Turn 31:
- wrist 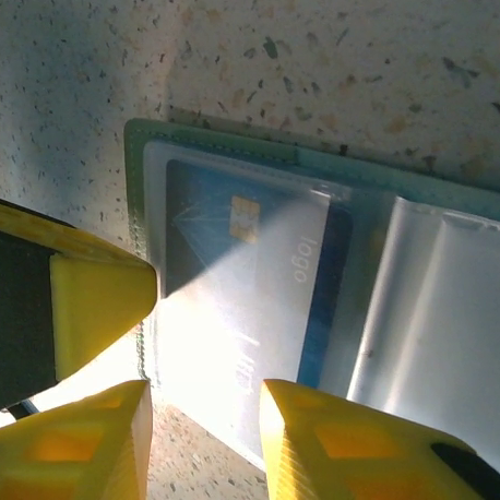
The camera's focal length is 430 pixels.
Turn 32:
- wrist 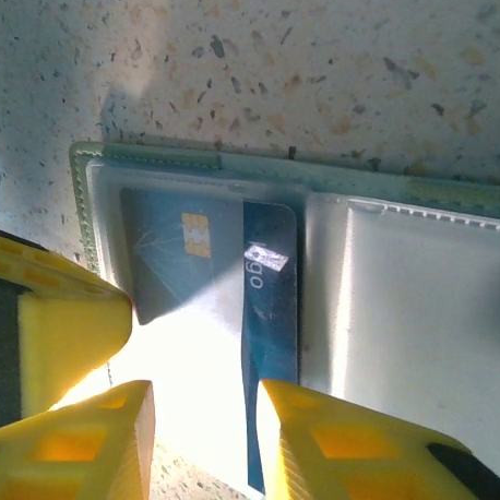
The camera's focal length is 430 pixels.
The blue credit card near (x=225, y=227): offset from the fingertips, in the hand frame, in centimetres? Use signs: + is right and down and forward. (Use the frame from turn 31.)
(0.6, -2.5, 3.8)
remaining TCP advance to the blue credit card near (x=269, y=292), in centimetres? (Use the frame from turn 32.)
1.7
